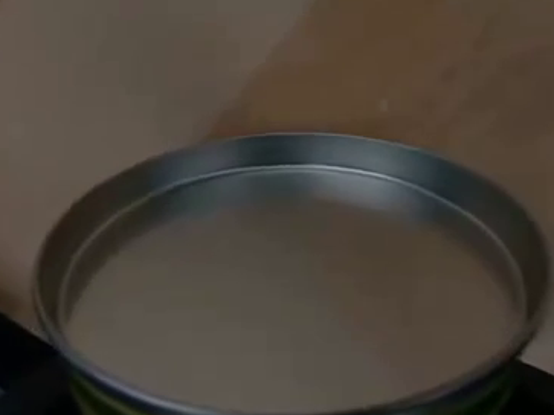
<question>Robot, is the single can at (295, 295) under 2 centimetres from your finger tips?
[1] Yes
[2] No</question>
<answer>2</answer>
